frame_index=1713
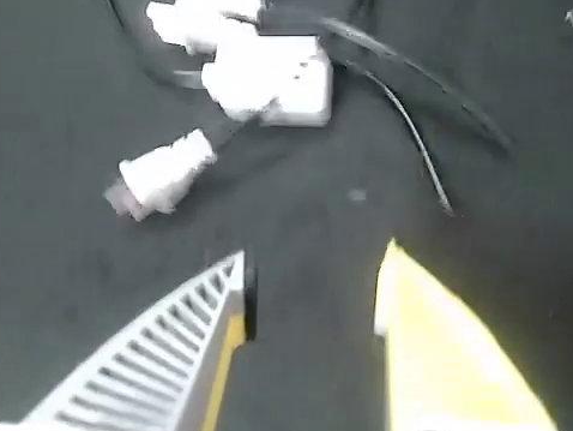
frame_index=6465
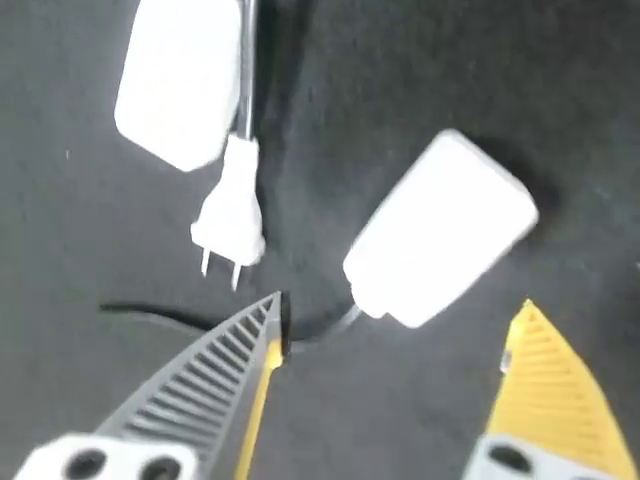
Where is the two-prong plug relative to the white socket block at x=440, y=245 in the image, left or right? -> left
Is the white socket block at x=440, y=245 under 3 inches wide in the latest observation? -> Yes
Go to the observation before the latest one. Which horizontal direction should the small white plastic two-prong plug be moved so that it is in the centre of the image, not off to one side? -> right
